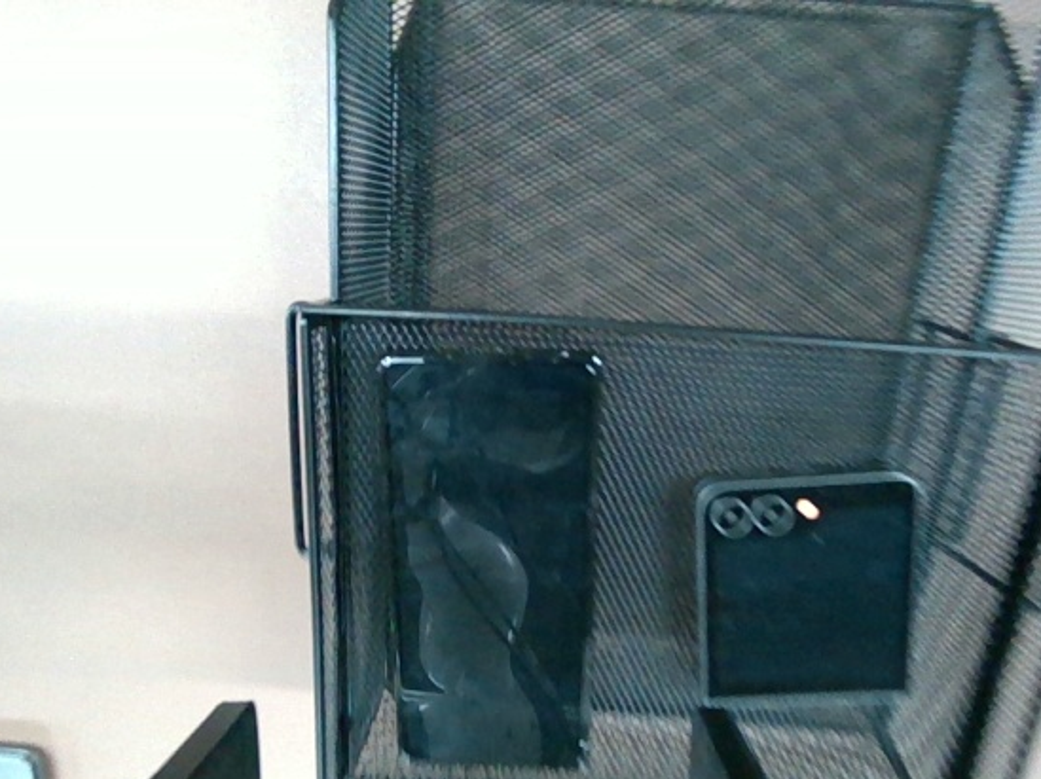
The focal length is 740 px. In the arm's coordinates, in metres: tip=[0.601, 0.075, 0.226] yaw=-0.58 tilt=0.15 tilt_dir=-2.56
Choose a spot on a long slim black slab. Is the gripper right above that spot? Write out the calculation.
Long slim black slab: at (492, 558)
Where the gripper would land: (520, 519)
Gap right in the image: about -0.012 m
Gap up in the image: about -0.018 m
Image right, in the arm's axes = (cos(yaw), sin(yaw)) = (cos(-0.58), sin(-0.58)) = (0.836, -0.548)
Image up, in the arm's axes = (-sin(yaw), cos(yaw)) = (0.548, 0.836)
Move = gap right * image right + gap up * image up = -0.012 * (0.836, -0.548) + (-0.018) * (0.548, 0.836) = (-0.020, -0.008) m
Target = tip + move = (0.601, 0.075) + (-0.020, -0.008) = (0.581, 0.067) m
Length of the move = sqrt((-0.020)^2 + (-0.008)^2) = 0.022 m
Lined up (within 0.02 m)? 0.022 >= 0.02, so no
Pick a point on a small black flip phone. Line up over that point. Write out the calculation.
Small black flip phone: at (810, 590)
Where the gripper would land: (520, 519)
Gap right in the image: about 0.100 m
Gap up in the image: about -0.007 m
Image right, in the arm's axes = (cos(yaw), sin(yaw)) = (cos(-0.58), sin(-0.58)) = (0.836, -0.548)
Image up, in the arm's axes = (-sin(yaw), cos(yaw)) = (0.548, 0.836)
Move = gap right * image right + gap up * image up = 0.100 * (0.836, -0.548) + (-0.007) * (0.548, 0.836) = (0.080, -0.061) m
Target = tip + move = (0.601, 0.075) + (0.080, -0.061) = (0.681, 0.014) m
Length of the move = sqrt(0.080^2 + (-0.061)^2) = 0.101 m
Lined up before moving (within 0.02 m)? 0.101 >= 0.02, so no
